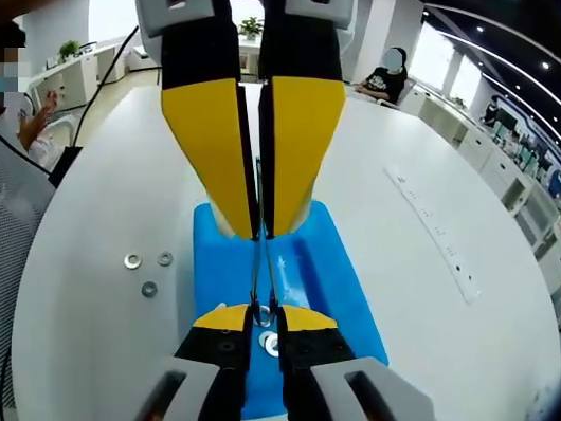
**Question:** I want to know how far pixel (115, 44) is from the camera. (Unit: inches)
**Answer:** 85.8 inches.

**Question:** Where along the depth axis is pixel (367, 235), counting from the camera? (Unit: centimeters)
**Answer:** 27.3 centimeters.

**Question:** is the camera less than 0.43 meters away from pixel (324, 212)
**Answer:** Yes.

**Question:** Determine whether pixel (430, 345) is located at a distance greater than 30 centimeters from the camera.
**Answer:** No.

